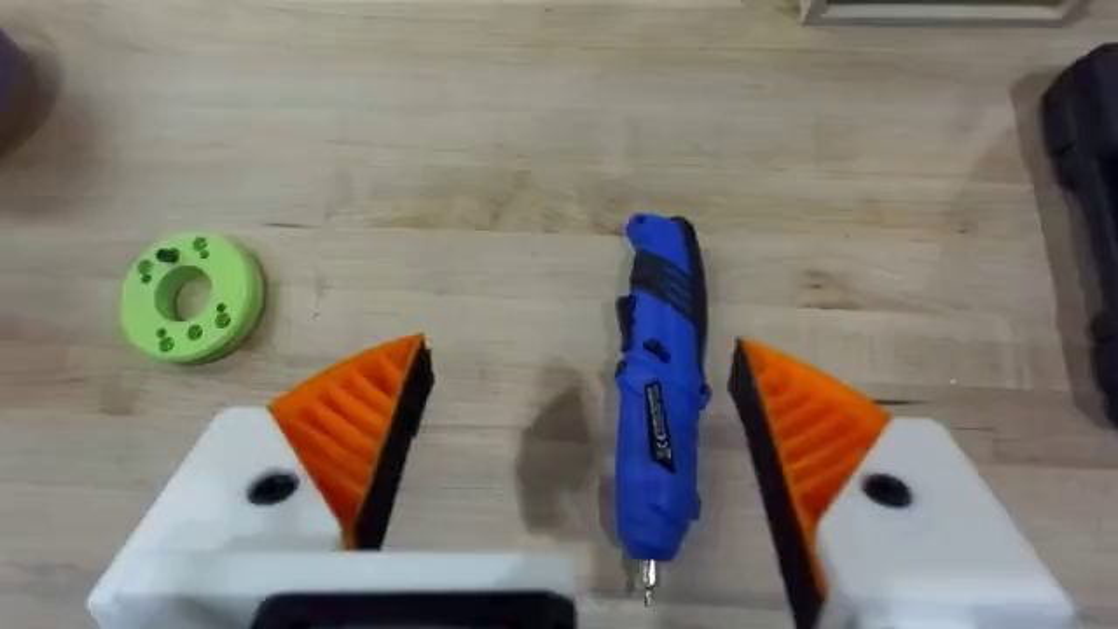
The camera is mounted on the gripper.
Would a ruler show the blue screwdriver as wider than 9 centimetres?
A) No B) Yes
A

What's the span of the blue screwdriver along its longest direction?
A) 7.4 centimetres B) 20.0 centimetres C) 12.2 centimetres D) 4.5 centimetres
B

